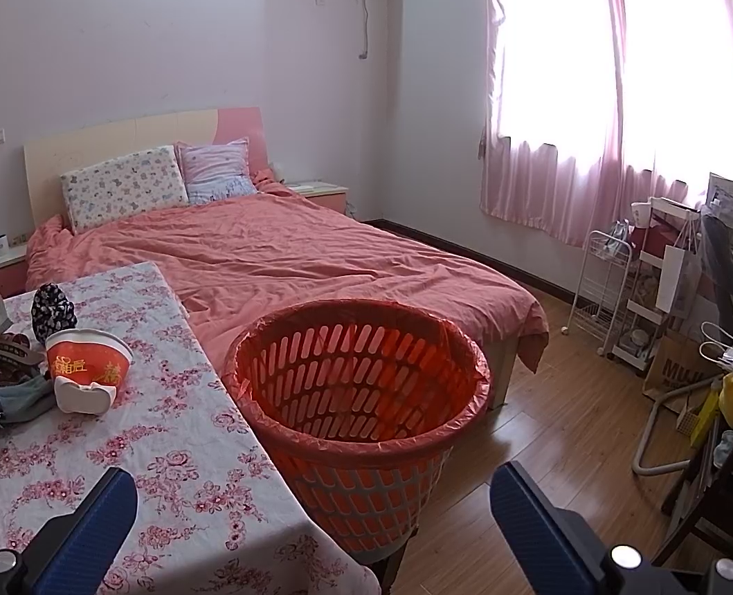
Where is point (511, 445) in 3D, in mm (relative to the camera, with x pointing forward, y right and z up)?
(1321, 498, -480)

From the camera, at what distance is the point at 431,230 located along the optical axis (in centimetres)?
318.8

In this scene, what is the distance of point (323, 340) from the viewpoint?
559mm

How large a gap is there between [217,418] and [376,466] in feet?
0.444

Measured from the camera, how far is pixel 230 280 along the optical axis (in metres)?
1.257

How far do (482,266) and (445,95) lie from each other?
6.261ft

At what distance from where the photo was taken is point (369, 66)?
9.803ft

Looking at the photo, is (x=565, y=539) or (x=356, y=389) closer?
(x=565, y=539)

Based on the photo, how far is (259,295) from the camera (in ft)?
3.768

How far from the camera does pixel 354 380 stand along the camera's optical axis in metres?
0.588

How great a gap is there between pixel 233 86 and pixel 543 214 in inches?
81.04

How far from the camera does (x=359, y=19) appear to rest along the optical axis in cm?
277.5

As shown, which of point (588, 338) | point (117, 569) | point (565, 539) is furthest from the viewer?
point (588, 338)

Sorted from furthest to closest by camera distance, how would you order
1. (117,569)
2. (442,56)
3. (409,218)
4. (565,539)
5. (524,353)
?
(409,218) → (442,56) → (524,353) → (117,569) → (565,539)

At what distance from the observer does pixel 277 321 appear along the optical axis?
507mm

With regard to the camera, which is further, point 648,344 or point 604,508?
point 648,344

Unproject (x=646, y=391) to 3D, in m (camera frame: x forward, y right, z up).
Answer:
(1.589, 1.271, -0.369)

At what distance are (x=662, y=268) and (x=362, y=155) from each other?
235.7 cm

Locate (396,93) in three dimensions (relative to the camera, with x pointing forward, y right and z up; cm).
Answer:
(308.8, 26.7, 160.1)

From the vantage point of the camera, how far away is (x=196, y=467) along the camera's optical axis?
27.2cm

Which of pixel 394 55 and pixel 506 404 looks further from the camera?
pixel 394 55

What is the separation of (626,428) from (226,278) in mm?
1566

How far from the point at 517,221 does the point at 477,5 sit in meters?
1.520
